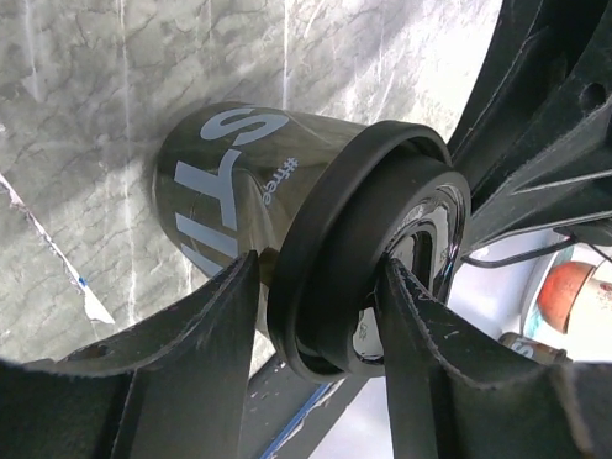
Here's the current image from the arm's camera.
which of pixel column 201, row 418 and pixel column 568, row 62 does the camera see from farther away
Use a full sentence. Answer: Seen from the camera, of pixel column 201, row 418 and pixel column 568, row 62 the further one is pixel column 568, row 62.
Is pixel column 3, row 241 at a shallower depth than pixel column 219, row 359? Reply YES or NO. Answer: NO
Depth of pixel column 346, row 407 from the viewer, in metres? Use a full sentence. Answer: The distance between the lens and pixel column 346, row 407 is 0.402 m.
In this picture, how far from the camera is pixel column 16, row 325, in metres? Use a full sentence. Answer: From the viewpoint of this photo, pixel column 16, row 325 is 0.176 m away.
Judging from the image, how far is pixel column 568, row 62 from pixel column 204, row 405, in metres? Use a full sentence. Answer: A string stretched from pixel column 568, row 62 to pixel column 204, row 405 would measure 0.174 m.
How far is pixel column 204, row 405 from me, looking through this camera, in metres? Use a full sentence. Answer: Seen from the camera, pixel column 204, row 405 lies at a depth of 0.089 m.
